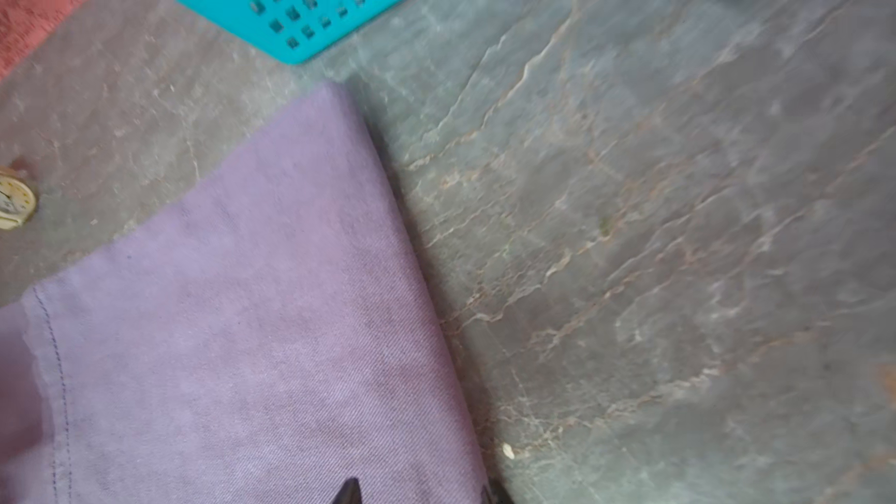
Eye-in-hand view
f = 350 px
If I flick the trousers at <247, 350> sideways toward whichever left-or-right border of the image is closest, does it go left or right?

left

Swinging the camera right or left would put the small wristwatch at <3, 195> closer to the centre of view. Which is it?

left

